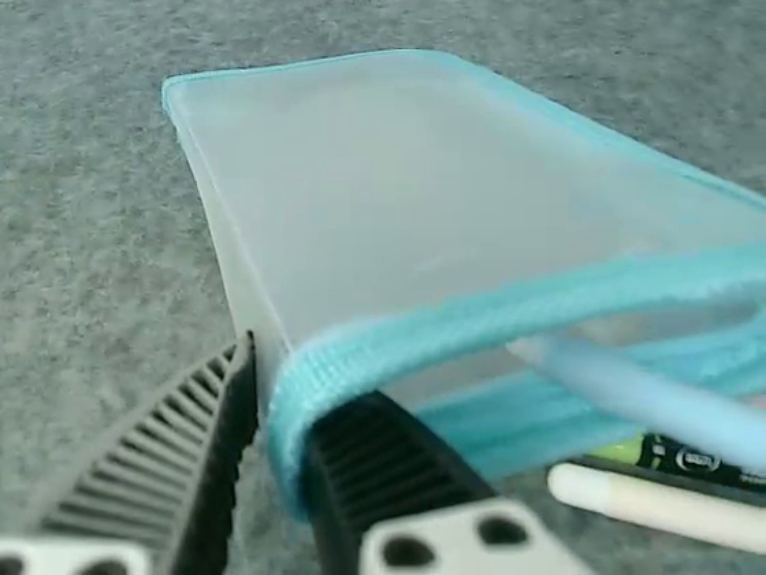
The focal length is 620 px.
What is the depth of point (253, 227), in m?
0.195
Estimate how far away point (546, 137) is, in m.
0.244
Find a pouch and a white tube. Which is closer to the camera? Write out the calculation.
Pouch: at (415, 215), depth ≈ 21.0 cm
White tube: at (634, 500), depth ≈ 17.0 cm
Compare the depths: 17.0 < 21.0
Closer to the camera: white tube
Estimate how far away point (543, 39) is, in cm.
29.7
